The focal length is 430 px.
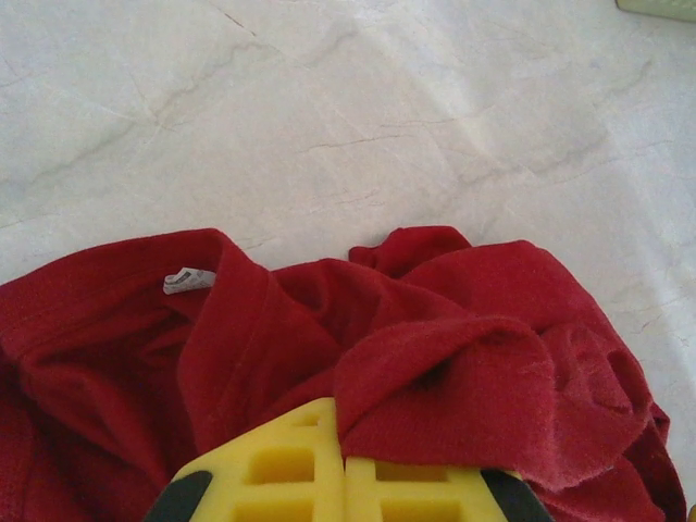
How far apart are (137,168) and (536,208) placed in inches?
9.51

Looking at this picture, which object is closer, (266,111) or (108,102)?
(108,102)

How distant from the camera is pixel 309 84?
0.744 feet

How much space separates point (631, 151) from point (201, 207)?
0.329 m

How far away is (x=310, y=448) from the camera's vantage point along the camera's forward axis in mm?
70

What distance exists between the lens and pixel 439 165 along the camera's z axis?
10.07 inches

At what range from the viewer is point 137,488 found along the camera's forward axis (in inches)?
6.38

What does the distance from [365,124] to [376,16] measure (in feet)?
0.224

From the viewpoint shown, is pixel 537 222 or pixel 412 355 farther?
pixel 537 222

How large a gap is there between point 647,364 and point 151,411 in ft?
1.109

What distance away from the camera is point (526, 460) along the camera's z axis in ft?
0.205

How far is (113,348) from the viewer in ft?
0.531

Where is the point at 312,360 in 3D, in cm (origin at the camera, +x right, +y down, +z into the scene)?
(-1.1, 3.6, 15.9)

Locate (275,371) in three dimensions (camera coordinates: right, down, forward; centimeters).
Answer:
(-2.3, 3.9, 15.2)

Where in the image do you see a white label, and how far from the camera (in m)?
[187, 281], 0.172 m

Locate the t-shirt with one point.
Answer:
(468, 295)

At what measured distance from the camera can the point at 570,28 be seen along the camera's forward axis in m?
0.318

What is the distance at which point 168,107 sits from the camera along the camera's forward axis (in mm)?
197

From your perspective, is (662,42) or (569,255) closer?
(569,255)
